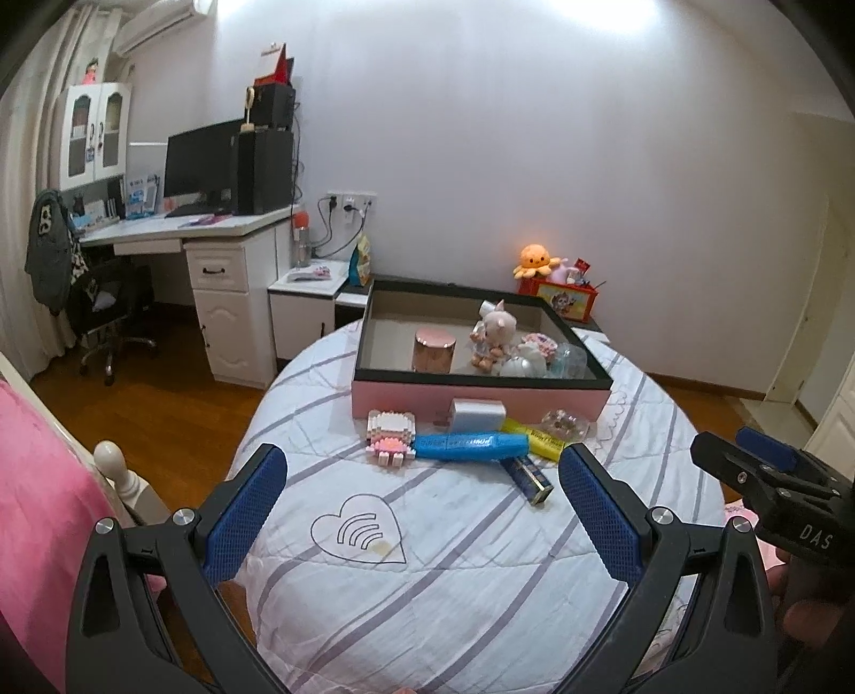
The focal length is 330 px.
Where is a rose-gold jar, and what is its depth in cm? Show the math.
Location: (433, 350)
Opposite edges: (413, 348), (454, 353)
Size in pixels = √((454 − 413)² + (353 − 348)²) = 41 px
Real size ≈ 4.4 cm
Depth = focal length × real size / size in pixels = 330 × 4.4 / 41 = 35.4 cm
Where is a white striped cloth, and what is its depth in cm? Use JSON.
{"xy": [454, 561], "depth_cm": 19.6}
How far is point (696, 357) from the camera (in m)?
1.620
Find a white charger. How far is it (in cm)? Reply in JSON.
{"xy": [476, 414], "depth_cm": 29.1}
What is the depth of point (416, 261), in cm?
152.9
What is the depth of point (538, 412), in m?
0.325
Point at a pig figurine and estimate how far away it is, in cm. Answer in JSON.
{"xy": [494, 334], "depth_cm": 36.5}
